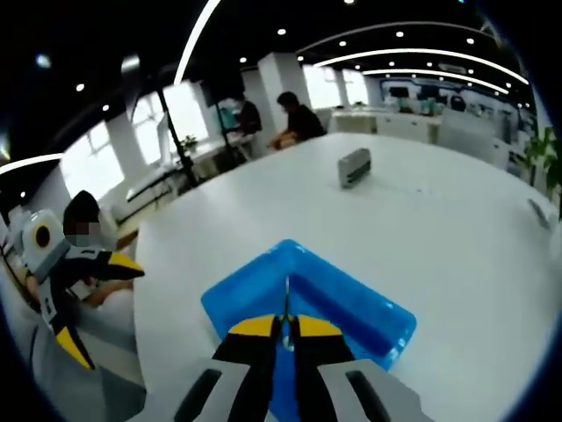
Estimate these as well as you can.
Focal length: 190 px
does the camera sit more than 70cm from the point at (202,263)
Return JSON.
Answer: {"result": false}
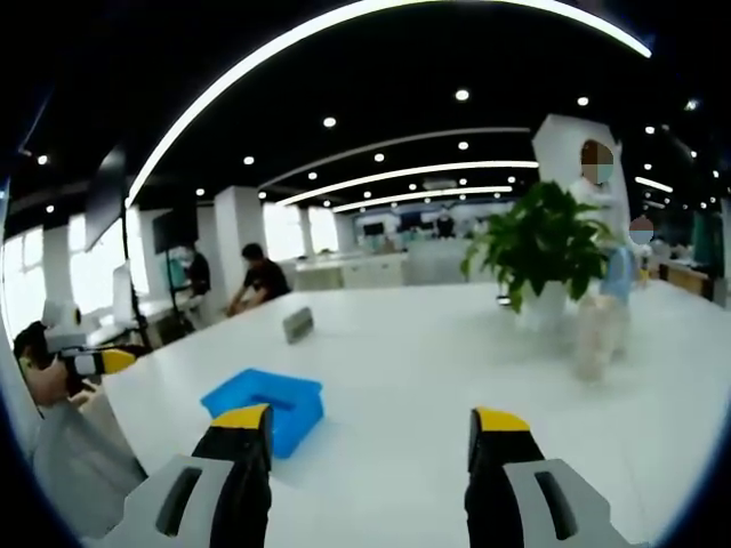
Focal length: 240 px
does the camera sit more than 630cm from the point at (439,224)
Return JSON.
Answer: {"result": false}
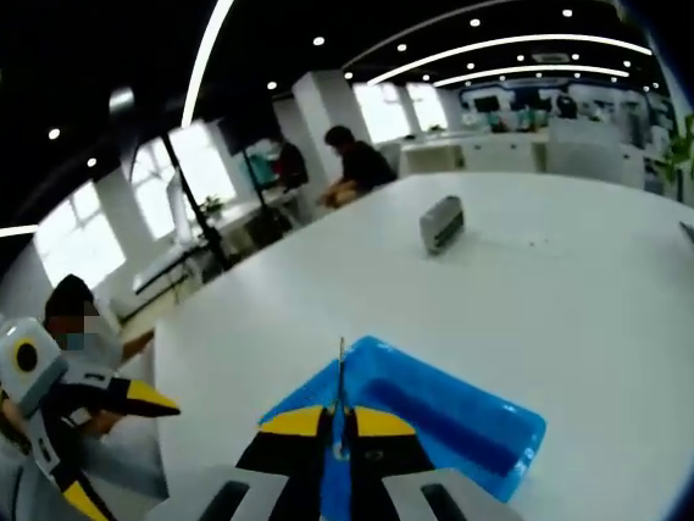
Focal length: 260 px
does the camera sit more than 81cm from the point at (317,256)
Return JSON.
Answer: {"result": false}
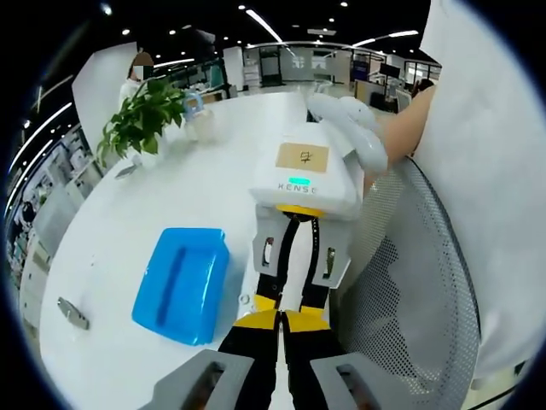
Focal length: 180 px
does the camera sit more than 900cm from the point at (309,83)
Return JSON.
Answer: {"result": false}
